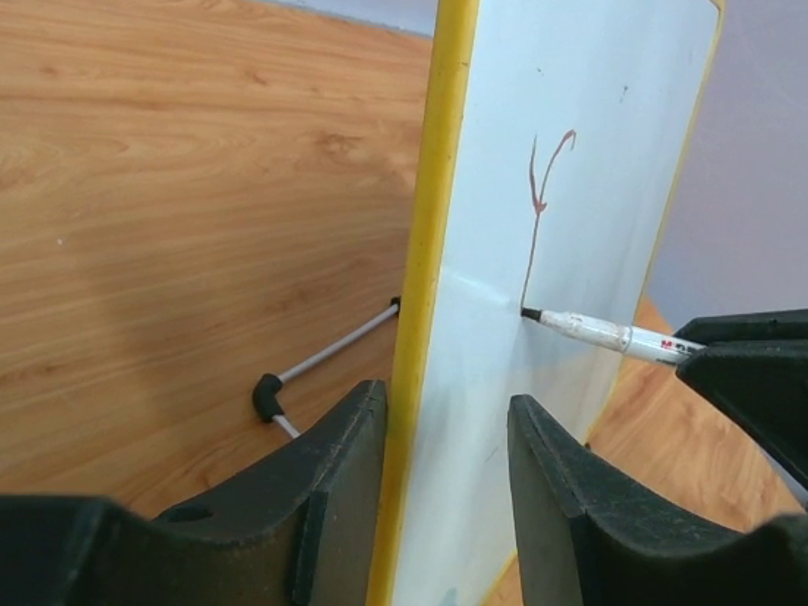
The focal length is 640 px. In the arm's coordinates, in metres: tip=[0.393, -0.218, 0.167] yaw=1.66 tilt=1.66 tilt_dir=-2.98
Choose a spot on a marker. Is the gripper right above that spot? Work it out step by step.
Marker: pixel (634, 341)
Where the gripper would land: (441, 403)
Gap right in the picture ~ 0.062 m
Gap up in the picture ~ 0.047 m
Picture right, in the arm's axes = (cos(yaw), sin(yaw)) = (cos(1.66), sin(1.66)) = (-0.089, 0.996)
Picture up, in the arm's axes = (-sin(yaw), cos(yaw)) = (-0.996, -0.089)
Move = gap right * picture right + gap up * picture up = 0.062 * (-0.089, 0.996) + 0.047 * (-0.996, -0.089) = (-0.052, 0.058) m
Goal = tip + move = (0.393, -0.218) + (-0.052, 0.058) = (0.341, -0.160) m
Distance to move = sqrt((-0.052)**2 + 0.058**2) = 0.078 m
Lined up (within 0.02 m)? 0.078 >= 0.02, so no
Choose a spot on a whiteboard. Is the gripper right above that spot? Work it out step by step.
Whiteboard: pixel (587, 53)
Where the gripper would land: (441, 403)
Gap right in the picture ~ -0.001 m
Gap up in the picture ~ 0.081 m
Picture right, in the arm's axes = (cos(yaw), sin(yaw)) = (cos(1.66), sin(1.66)) = (-0.089, 0.996)
Picture up, in the arm's axes = (-sin(yaw), cos(yaw)) = (-0.996, -0.089)
Move = gap right * picture right + gap up * picture up = -0.001 * (-0.089, 0.996) + 0.081 * (-0.996, -0.089) = (-0.081, -0.008) m
Goal = tip + move = (0.393, -0.218) + (-0.081, -0.008) = (0.312, -0.226) m
Distance to move = sqrt((-0.081)**2 + (-0.008)**2) = 0.081 m
Lined up (within 0.02 m)? 0.081 >= 0.02, so no
